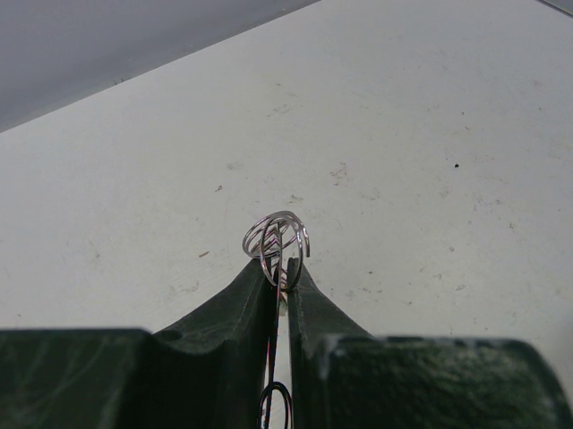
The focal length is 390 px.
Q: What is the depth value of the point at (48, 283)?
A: 17.0 in
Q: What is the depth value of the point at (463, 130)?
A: 20.4 in
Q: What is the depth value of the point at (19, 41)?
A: 21.7 in
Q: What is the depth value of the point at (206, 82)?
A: 24.0 in
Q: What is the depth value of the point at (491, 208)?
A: 17.5 in
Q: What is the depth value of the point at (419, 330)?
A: 14.8 in
